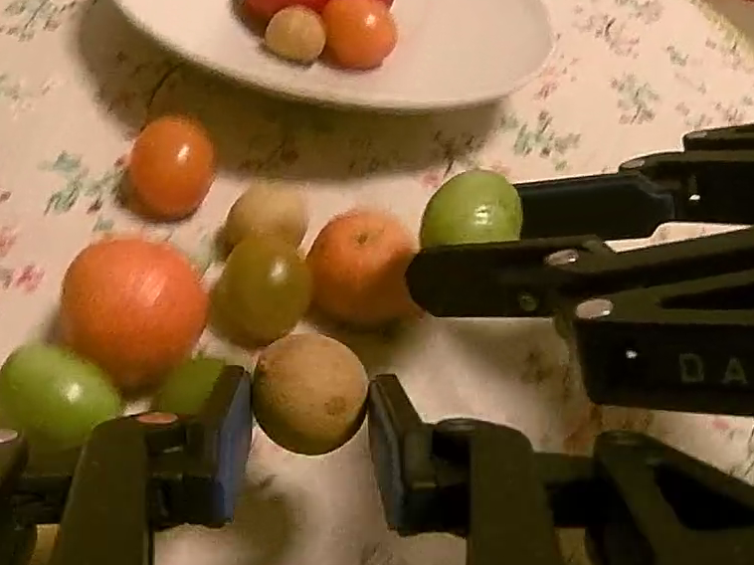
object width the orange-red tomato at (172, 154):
30 millimeters.
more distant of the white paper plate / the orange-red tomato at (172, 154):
The white paper plate.
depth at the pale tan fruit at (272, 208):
239 millimeters.
